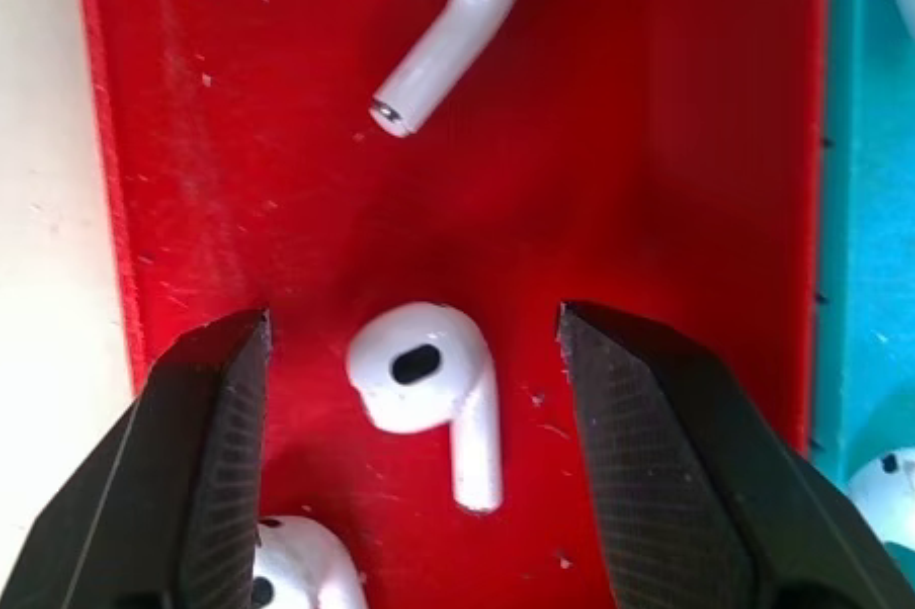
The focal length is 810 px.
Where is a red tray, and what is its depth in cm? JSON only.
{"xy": [622, 154], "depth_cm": 10.6}
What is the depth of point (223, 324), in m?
0.103
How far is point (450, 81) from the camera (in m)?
0.098
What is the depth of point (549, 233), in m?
0.108
